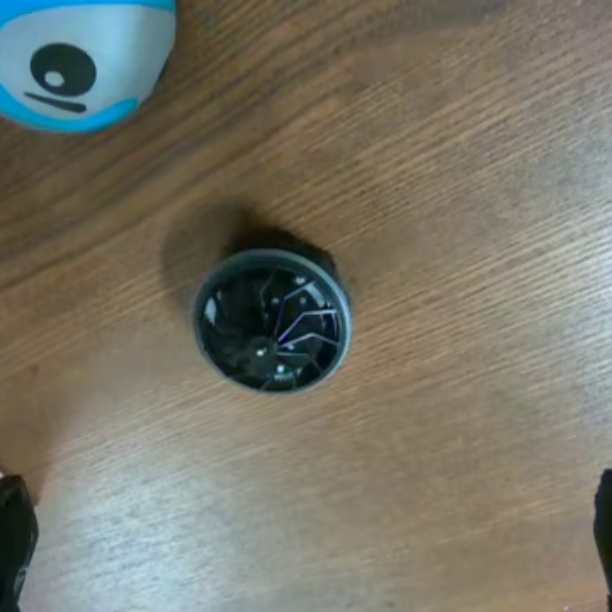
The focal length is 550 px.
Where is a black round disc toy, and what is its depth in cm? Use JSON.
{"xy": [272, 305], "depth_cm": 17.4}
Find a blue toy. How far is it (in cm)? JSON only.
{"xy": [56, 60], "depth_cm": 12.2}
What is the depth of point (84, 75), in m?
0.126
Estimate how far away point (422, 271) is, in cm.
19.0
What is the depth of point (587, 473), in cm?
21.7
